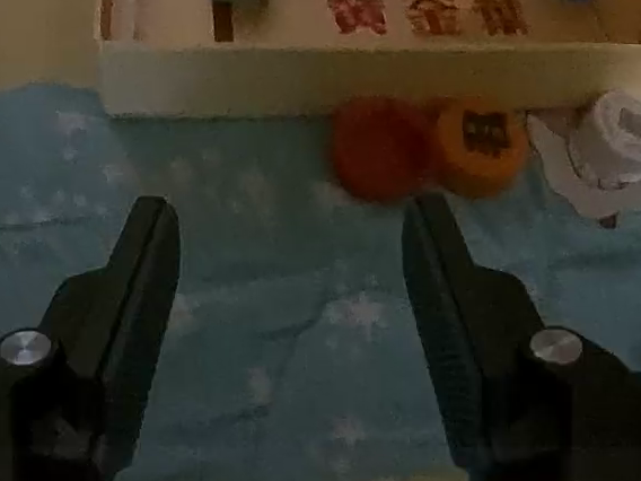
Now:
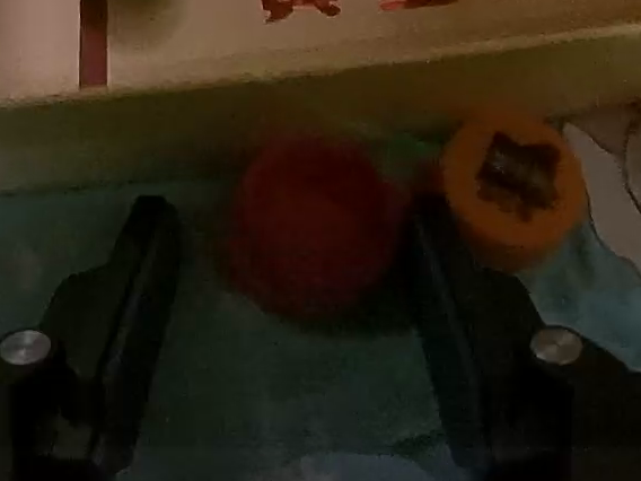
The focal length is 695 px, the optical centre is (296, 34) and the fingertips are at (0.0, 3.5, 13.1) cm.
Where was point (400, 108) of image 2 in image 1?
[422, 86]
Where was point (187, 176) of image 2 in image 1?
[290, 118]
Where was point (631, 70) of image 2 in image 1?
[573, 84]
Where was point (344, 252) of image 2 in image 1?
[391, 172]
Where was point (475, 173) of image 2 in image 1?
[461, 132]
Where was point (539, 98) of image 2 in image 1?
[512, 95]
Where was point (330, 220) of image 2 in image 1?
[385, 142]
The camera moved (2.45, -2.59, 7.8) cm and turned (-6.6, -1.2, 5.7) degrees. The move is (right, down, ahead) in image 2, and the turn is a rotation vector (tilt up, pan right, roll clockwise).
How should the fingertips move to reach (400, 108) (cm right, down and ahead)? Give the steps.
Match in image 1: (422, 86)
Lens distortion: small
Without the rotation = (422, 86) rotated by (6.6, 1.2, -5.7) degrees = (438, -8)
Shift in y = -8 - 108 = -116 px
Pixels from centre = -8 - 34 = -42 px
Depth = (focal length * move down - pixels from centre * move ahead) / shift = (695 * (-2.59) - (-42) * 7.8) / (-116) = (-1800.05 - (-327.6)) / (-116) = -1472.45 / (-116) = 12.7 cm
Right of the camera = (x - centre x) * depth / focal length = (400 - 296) * 12.7 / 695 = 1.9 cm
Down from the camera = (y - centre y) * depth / focal length = (108 - 34) * 12.7 / 695 = 1.4 cm
Offset = (right, down, depth) - fingertips = (1.9, 1.4, 12.7) - (0.0, 3.5, 13.1) = (1.9, -2.1, -0.4) cm
Is that point where the fingertips would close? no
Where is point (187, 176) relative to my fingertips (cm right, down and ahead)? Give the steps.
Match in image 1: (290, 118)
Lens distortion: small
Without the rotation = (290, 118) rotated by (6.6, 1.2, -5.7) degrees = (309, 37)
Shift in y = 37 - 176 = -139 px
Pixels from centre = 37 - 34 = 3 px
Depth = (focal length * move down - pixels from centre * move ahead) / shift = (695 * (-2.59) - 3 * 7.8) / (-139) = (-1800.05 - 23.4) / (-139) = -1823.45 / (-139) = 13.1 cm
Right of the camera = (x - centre x) * depth / focal length = (187 - 296) * 13.1 / 695 = -2.1 cm
Down from the camera = (y - centre y) * depth / focal length = (176 - 34) * 13.1 / 695 = 2.7 cm
Offset = (right, down, depth) - fingertips = (-2.1, 2.7, 13.1) - (0.0, 3.5, 13.1) = (-2.1, -0.8, 0.0) cm
Is that point where the fingertips would close? maybe
